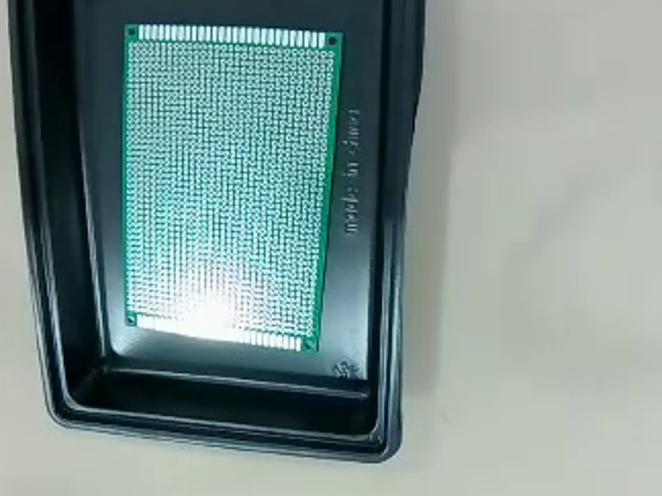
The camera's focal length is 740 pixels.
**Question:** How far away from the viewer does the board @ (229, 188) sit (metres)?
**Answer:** Roughly 0.262m.

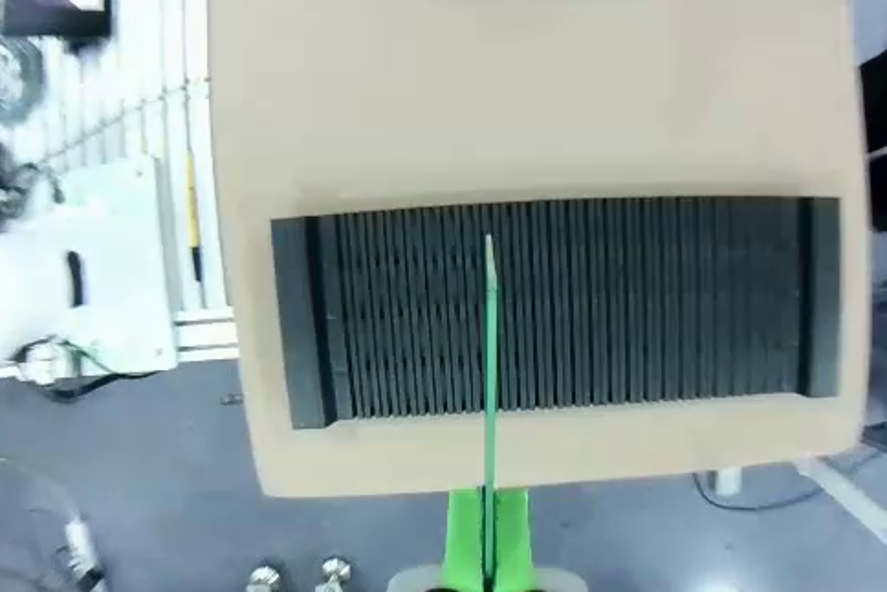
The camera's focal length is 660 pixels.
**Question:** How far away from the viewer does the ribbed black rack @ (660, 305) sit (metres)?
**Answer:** Roughly 0.547m.

